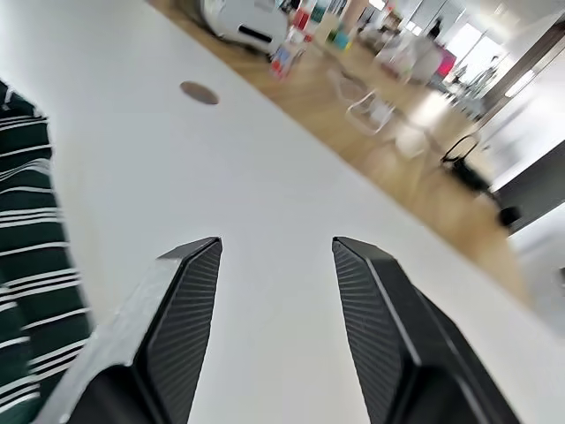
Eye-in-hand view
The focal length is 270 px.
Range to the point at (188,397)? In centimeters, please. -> 6.9 cm
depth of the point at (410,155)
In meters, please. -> 0.608 m
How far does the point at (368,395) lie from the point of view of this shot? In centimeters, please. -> 6.8 cm
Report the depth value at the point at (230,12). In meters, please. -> 0.462 m
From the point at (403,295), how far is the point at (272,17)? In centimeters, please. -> 59.5 cm
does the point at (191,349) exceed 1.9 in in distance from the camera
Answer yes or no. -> Yes
